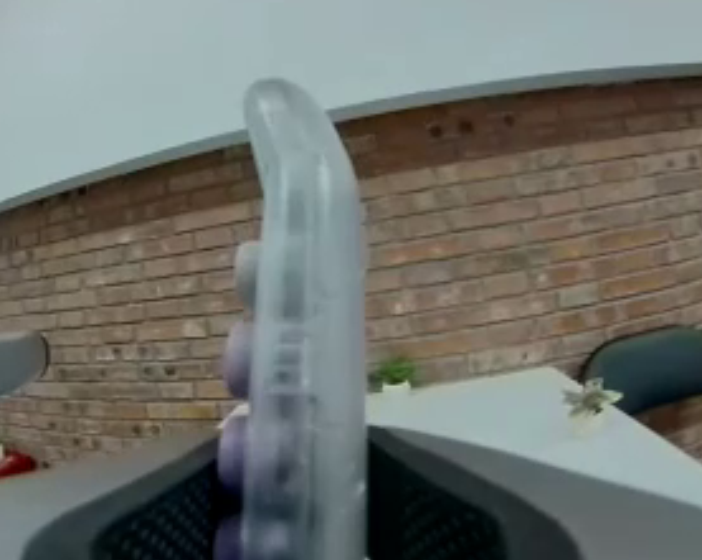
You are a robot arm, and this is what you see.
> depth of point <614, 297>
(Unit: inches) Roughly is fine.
35
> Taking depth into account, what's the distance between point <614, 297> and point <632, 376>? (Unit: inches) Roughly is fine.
8
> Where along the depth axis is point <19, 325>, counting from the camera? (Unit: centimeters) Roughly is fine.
103
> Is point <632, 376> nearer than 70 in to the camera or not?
Yes
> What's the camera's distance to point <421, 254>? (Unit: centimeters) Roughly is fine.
91
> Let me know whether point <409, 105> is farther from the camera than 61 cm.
Yes
